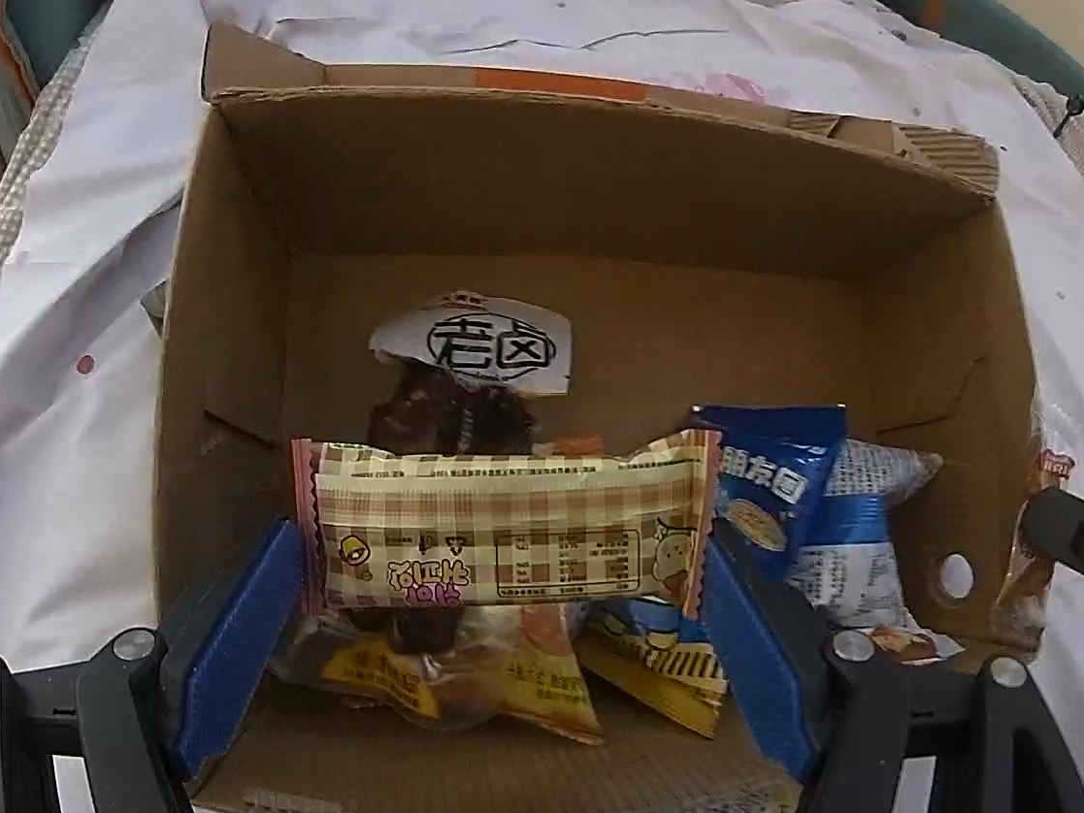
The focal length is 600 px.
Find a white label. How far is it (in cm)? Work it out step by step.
Pixel: (477, 354)
Edge pixels: (390, 318), (571, 359)
Span in the image = √((571 - 390)² + (359 - 318)²) = 186 px
Physical span ≈ 6.6 cm
Depth = focal length · physical span / span in the image = 600 · 6.6 / 186 = 21.3 cm
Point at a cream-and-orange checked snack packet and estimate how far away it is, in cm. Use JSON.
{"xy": [509, 531], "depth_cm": 11.2}
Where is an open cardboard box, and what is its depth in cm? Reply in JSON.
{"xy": [585, 191], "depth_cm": 19.2}
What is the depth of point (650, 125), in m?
0.15
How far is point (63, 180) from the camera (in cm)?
29.2
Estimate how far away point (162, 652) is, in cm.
6.9
